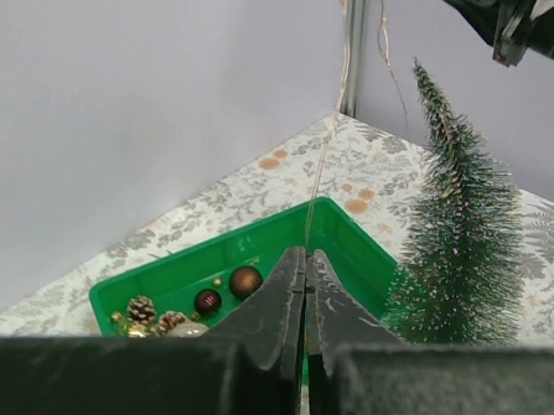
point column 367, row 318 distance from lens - 9 centimeters
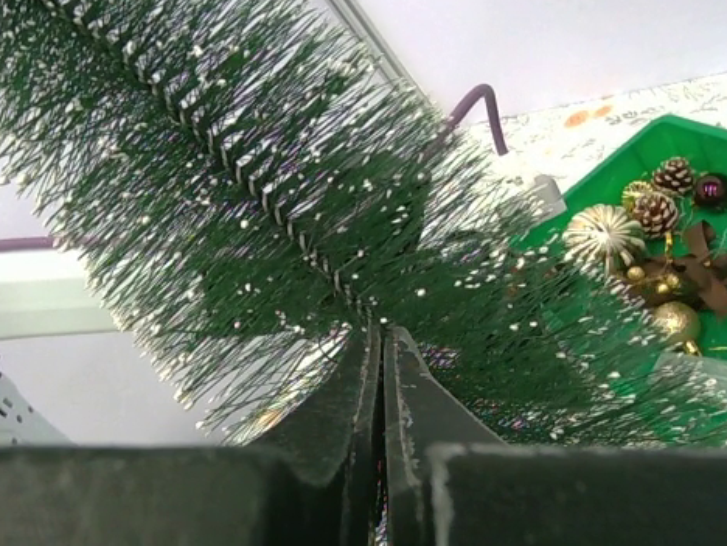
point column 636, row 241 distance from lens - 54 centimeters
